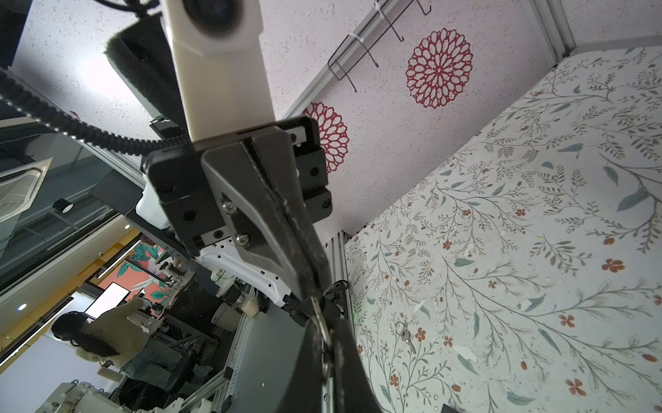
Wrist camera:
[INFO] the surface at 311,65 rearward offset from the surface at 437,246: 12 centimeters
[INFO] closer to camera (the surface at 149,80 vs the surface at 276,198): The surface at 276,198
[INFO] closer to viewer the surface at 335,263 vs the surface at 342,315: The surface at 342,315
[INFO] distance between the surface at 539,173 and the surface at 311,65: 53 centimeters
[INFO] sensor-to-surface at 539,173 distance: 40 centimeters
